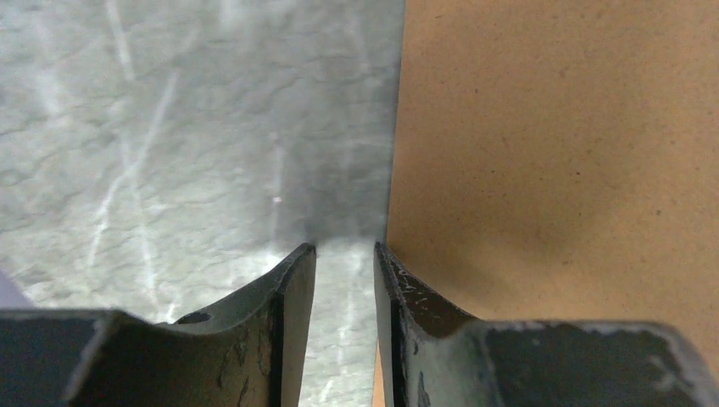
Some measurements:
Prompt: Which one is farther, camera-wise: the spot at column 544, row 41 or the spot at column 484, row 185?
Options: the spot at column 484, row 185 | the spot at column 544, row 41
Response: the spot at column 484, row 185

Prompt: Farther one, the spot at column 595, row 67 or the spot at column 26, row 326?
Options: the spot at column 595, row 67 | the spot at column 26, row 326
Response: the spot at column 595, row 67

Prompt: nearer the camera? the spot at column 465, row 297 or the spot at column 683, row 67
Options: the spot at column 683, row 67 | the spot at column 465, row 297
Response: the spot at column 683, row 67

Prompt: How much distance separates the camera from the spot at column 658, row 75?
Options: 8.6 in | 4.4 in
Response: 4.4 in

